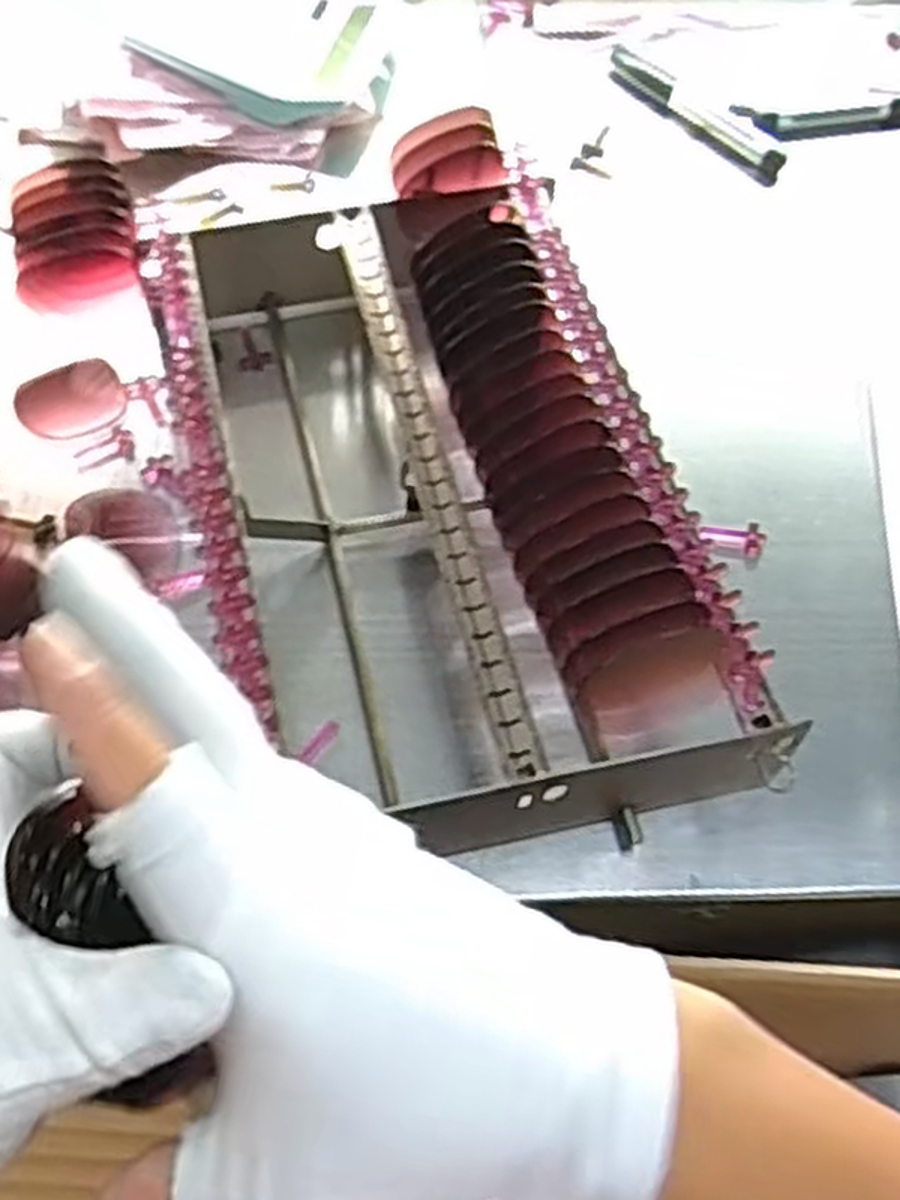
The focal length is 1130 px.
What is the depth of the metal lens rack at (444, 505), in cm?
46.8
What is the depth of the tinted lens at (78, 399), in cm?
55.0
